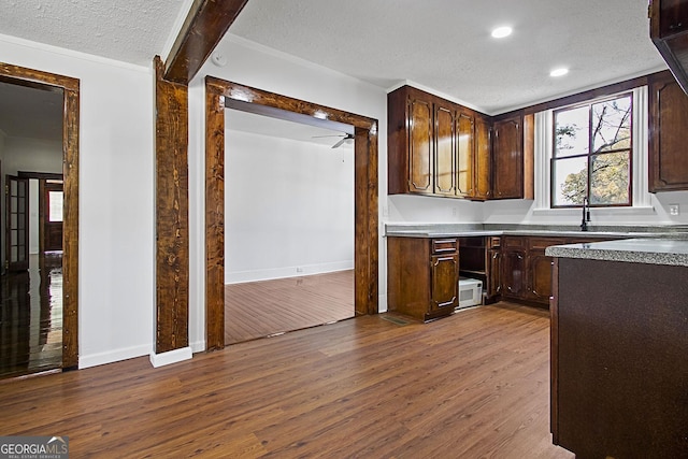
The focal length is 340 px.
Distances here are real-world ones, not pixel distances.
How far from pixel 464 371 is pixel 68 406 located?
2.48 metres

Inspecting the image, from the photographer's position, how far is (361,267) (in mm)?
3936

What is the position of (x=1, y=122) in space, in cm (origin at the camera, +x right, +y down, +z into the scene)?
(-569, -179, 569)

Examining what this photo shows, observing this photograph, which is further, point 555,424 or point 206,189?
point 206,189

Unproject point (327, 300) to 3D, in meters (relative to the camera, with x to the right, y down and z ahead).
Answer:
(-0.22, 0.96, 4.62)

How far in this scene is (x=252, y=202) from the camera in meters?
6.23

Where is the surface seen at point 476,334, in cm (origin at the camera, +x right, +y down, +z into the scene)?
(125, 100, 324)

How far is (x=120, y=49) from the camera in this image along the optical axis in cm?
249

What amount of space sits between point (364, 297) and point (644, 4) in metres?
3.38

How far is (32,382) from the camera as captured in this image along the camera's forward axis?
2.27m

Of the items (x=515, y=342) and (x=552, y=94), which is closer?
(x=515, y=342)

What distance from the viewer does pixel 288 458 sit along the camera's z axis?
5.02ft

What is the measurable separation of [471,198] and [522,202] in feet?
2.60

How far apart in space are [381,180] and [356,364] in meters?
2.18

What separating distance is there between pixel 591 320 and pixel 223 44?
3.16m

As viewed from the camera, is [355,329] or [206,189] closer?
[206,189]

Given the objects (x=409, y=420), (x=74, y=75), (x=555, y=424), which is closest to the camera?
(x=555, y=424)

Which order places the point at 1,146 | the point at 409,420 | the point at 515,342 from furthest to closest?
the point at 1,146, the point at 515,342, the point at 409,420

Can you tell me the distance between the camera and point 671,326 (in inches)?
48.1

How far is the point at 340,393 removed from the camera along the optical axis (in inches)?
83.4

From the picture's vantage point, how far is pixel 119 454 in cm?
156

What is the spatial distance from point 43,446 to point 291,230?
5232mm

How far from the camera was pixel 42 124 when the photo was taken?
5.80 m
